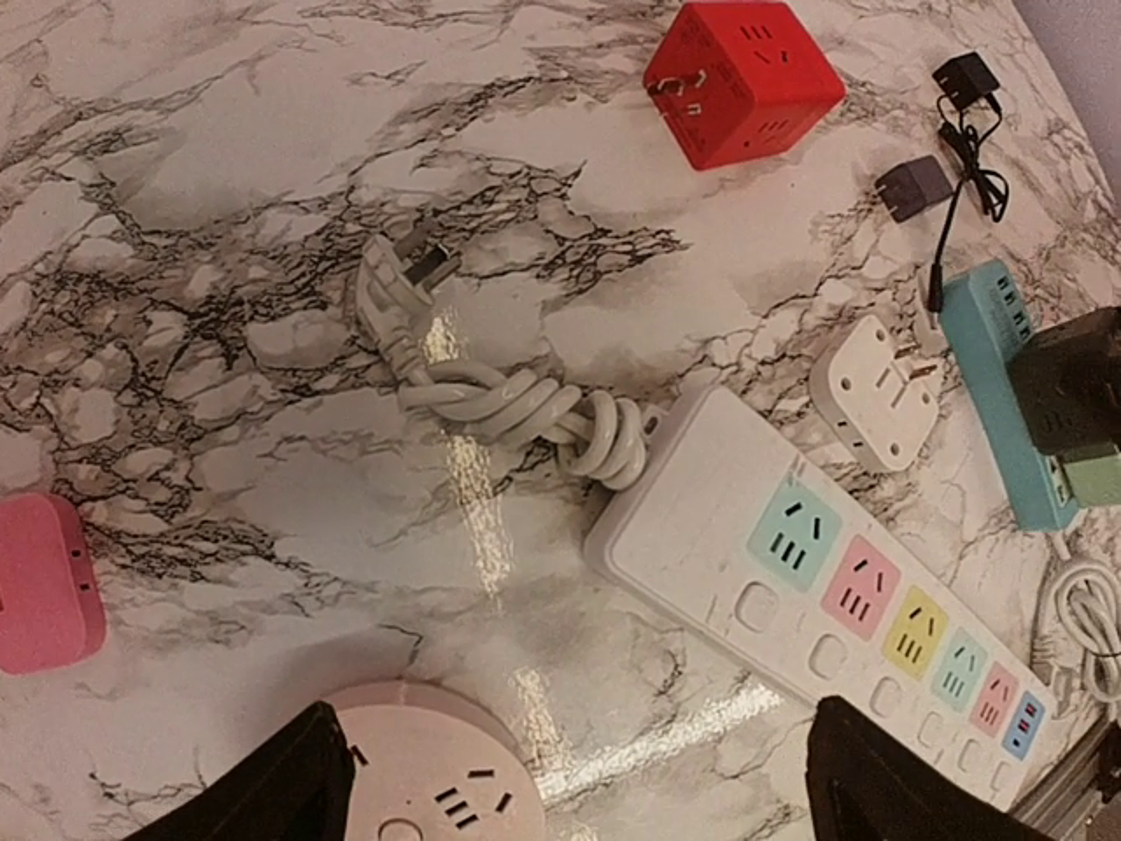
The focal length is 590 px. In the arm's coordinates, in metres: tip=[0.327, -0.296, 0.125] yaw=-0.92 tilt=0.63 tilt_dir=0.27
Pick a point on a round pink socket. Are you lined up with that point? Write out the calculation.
Round pink socket: pixel (423, 771)
Where the gripper would land, going straight down: (494, 625)
Offset right in the picture ≈ -0.029 m
Offset up in the picture ≈ -0.045 m
Picture right, in the arm's axes = (cos(yaw), sin(yaw)) = (cos(-0.92), sin(-0.92)) = (0.606, -0.796)
Picture up, in the arm's axes = (-sin(yaw), cos(yaw)) = (0.796, 0.606)
Move = offset right * picture right + offset up * picture up = -0.029 * (0.606, -0.796) + (-0.045) * (0.796, 0.606) = (-0.053, -0.004) m
Target = tip + move = (0.327, -0.296) + (-0.053, -0.004) = (0.274, -0.300) m
Length of the move = sqrt((-0.053)^2 + (-0.004)^2) = 0.053 m
Lined up (within 0.02 m)? 0.053 >= 0.02, so no
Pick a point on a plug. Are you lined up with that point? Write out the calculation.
Plug: pixel (1072, 375)
Where the gripper would land, going straight down: (494, 625)
Offset right in the picture ≈ 0.256 m
Offset up in the picture ≈ 0.090 m
Picture right, in the arm's axes = (cos(yaw), sin(yaw)) = (cos(-0.92), sin(-0.92)) = (0.606, -0.796)
Picture up, in the arm's axes = (-sin(yaw), cos(yaw)) = (0.796, 0.606)
Move = offset right * picture right + offset up * picture up = 0.256 * (0.606, -0.796) + 0.090 * (0.796, 0.606) = (0.227, -0.149) m
Target = tip + move = (0.327, -0.296) + (0.227, -0.149) = (0.554, -0.445) m
Length of the move = sqrt(0.227^2 + (-0.149)^2) = 0.272 m
Lined up (within 0.02 m)? 0.272 >= 0.02, so no
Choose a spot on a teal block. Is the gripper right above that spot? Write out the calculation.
Teal block: pixel (999, 335)
Where the gripper would land, going straight down: (494, 625)
Offset right in the picture ≈ 0.260 m
Offset up in the picture ≈ 0.122 m
Picture right, in the arm's axes = (cos(yaw), sin(yaw)) = (cos(-0.92), sin(-0.92)) = (0.606, -0.796)
Picture up, in the arm's axes = (-sin(yaw), cos(yaw)) = (0.796, 0.606)
Move = offset right * picture right + offset up * picture up = 0.260 * (0.606, -0.796) + 0.122 * (0.796, 0.606) = (0.255, -0.133) m
Target = tip + move = (0.327, -0.296) + (0.255, -0.133) = (0.582, -0.429) m
Length of the move = sqrt(0.255^2 + (-0.133)^2) = 0.288 m
Lined up (within 0.02 m)? 0.288 >= 0.02, so no
